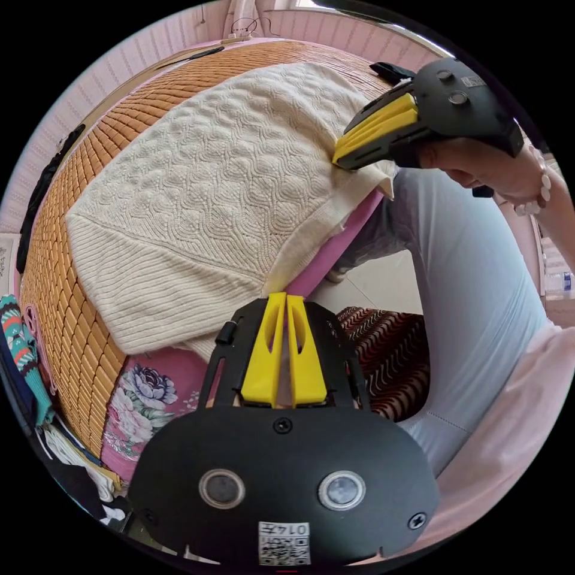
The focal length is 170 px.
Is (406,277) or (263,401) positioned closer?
(263,401)

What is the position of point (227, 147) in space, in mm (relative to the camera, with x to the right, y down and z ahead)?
(-67, -155, 131)

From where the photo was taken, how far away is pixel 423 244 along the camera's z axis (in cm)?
19.4

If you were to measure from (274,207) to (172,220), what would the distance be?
0.100 m

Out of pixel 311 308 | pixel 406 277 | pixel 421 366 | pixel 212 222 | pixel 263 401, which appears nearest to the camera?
pixel 263 401

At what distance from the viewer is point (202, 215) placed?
135 mm

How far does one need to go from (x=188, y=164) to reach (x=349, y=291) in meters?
0.707

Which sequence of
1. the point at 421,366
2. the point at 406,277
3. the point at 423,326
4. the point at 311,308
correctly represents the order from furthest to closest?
the point at 406,277, the point at 423,326, the point at 421,366, the point at 311,308

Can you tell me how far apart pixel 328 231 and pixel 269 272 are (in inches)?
2.95

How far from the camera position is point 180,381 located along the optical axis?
0.154 metres

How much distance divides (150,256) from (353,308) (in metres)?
0.597

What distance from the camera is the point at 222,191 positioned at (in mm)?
136

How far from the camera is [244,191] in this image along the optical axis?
0.139 m

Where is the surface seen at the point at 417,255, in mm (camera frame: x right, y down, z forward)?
(197, -59, 213)

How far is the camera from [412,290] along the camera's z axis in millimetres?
784

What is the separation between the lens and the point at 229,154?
13.3cm

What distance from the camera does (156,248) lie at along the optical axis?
0.426 feet

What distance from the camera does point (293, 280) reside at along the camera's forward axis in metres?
0.171

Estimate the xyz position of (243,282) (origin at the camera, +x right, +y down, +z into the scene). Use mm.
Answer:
(-41, -10, 145)

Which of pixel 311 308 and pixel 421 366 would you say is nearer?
pixel 311 308

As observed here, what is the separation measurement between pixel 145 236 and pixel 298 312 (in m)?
0.161

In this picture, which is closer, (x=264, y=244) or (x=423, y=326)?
(x=264, y=244)

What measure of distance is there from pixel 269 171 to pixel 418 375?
330 mm
